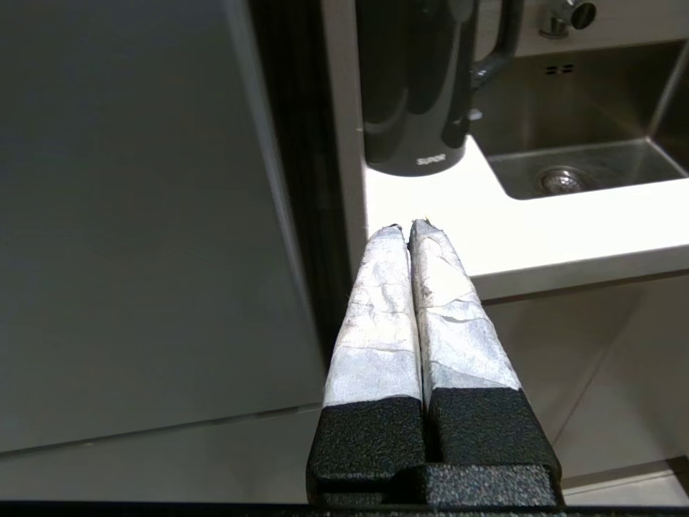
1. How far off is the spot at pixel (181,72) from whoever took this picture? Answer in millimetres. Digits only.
195
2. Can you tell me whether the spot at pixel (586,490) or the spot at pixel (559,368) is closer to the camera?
spot at pixel (559,368)
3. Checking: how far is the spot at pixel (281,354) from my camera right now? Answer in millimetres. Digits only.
344
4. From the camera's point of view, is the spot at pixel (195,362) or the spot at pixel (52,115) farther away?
spot at pixel (195,362)
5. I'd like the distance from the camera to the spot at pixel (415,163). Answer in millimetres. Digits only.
541
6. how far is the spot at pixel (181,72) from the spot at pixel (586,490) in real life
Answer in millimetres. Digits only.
1247
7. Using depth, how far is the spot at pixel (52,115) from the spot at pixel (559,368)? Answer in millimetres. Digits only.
634
